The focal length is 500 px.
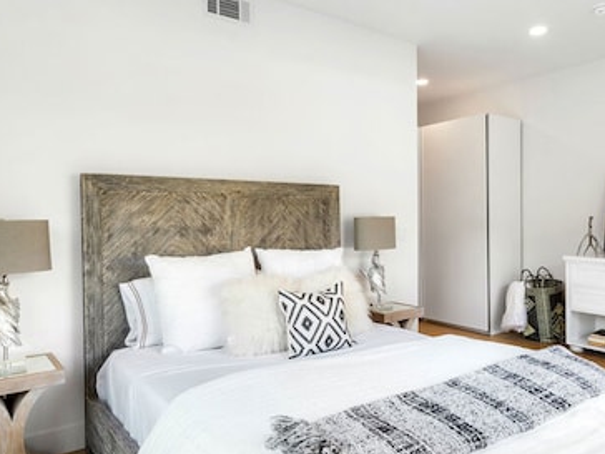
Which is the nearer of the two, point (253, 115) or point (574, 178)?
point (253, 115)

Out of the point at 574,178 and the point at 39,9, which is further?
the point at 574,178

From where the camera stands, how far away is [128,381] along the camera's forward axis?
234 cm

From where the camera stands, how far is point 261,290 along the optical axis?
2622mm

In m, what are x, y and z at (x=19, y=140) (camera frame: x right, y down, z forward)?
(-1.39, -0.43, 2.77)

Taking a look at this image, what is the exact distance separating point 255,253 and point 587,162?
335cm

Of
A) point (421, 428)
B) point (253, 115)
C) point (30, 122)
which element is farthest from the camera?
point (253, 115)

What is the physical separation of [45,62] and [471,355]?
259 centimetres

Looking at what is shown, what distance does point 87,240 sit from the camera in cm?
285

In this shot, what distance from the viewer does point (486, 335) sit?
4.77m

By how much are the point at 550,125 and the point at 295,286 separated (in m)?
3.55

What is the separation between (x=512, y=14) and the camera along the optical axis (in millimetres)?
3461

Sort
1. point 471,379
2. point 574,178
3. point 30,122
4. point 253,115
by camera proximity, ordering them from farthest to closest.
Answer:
1. point 574,178
2. point 253,115
3. point 30,122
4. point 471,379

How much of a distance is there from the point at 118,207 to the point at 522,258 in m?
3.98

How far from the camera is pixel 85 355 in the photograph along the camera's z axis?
9.30 feet

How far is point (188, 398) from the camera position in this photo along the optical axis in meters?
1.87

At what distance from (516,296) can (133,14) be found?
3.89 m

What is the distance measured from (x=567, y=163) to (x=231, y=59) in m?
3.37

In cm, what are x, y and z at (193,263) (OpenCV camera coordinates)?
(-57, 20, 285)

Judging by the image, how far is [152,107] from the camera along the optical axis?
309cm

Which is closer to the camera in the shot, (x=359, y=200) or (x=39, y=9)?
(x=39, y=9)

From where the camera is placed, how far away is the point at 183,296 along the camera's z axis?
270 cm

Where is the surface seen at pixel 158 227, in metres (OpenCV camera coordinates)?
(-0.81, 0.00, 3.06)
